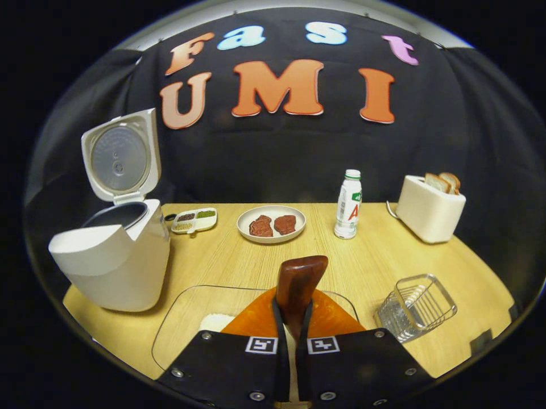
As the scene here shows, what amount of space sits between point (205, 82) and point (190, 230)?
712 mm

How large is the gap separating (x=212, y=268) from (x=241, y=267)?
2.69 inches

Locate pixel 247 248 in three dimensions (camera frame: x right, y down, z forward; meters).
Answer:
(-0.065, 0.126, 0.446)

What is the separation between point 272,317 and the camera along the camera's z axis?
0.295ft

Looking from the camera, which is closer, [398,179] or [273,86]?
[273,86]

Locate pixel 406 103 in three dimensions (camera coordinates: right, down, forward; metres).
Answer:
(0.546, -0.501, 0.496)

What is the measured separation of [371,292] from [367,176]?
1.890ft

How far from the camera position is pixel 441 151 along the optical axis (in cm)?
53.9

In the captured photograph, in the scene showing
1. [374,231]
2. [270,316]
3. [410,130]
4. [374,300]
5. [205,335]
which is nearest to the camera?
[205,335]

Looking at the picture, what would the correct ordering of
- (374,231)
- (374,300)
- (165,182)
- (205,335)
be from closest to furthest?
(205,335)
(374,300)
(374,231)
(165,182)

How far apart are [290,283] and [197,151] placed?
824 millimetres

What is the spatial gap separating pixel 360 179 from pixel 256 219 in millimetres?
471

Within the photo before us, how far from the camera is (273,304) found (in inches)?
4.18

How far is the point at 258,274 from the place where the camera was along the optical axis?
0.35 metres

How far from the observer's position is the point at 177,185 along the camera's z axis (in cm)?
86.5

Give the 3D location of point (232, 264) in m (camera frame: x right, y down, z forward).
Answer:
(-0.093, 0.154, 0.384)

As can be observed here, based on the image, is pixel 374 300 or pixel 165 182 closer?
pixel 374 300

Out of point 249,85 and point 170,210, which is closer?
point 249,85

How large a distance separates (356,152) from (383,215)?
305mm

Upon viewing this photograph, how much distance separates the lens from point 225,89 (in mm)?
605

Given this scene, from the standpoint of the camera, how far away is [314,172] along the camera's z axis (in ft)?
2.37

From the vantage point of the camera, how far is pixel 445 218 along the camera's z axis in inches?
11.85

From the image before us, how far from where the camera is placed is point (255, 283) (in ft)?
1.07
